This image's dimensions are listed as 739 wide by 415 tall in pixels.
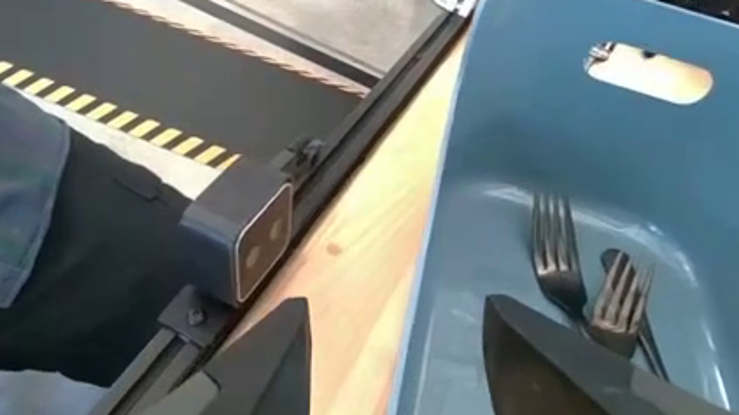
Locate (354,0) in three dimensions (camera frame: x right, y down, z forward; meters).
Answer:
(-0.055, -0.714, 2.004)

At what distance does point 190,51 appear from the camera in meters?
1.63

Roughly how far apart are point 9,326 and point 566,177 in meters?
0.47

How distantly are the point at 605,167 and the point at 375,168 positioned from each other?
0.13m

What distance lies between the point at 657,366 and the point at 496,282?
8.4cm

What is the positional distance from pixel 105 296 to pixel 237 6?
4.976 feet

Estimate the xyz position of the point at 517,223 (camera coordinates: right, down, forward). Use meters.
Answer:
(0.082, 0.009, 0.322)

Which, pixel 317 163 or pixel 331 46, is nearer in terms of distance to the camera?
pixel 317 163

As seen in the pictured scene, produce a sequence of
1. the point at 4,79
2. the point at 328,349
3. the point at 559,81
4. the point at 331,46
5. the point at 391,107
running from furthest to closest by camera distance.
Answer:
the point at 331,46
the point at 4,79
the point at 391,107
the point at 559,81
the point at 328,349

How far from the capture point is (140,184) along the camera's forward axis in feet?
1.92

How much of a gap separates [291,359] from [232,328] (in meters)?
0.18

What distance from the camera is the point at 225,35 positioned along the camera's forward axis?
5.644 ft

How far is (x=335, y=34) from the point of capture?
1.84 metres

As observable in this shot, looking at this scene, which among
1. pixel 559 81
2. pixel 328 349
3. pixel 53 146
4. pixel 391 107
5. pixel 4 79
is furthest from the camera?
pixel 4 79

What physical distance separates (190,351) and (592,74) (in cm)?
23.1

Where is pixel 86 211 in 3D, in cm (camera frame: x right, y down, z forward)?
(-27.3, 0.3, 53.4)

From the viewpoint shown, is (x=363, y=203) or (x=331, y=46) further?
(x=331, y=46)

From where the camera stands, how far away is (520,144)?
31.5 centimetres

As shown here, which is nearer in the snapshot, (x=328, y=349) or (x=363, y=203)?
(x=328, y=349)

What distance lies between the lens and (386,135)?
36.0cm

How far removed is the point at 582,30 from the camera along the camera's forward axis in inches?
10.86

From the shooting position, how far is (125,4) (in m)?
1.73

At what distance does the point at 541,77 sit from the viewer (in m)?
0.29
